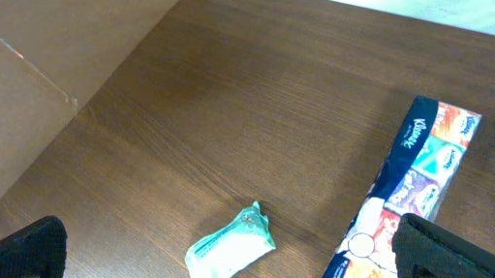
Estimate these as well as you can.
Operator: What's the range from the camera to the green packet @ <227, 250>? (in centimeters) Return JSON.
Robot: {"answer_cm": 37.2}
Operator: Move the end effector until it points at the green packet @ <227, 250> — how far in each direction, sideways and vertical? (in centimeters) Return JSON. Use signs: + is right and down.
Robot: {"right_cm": -1.7, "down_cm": 22.8}
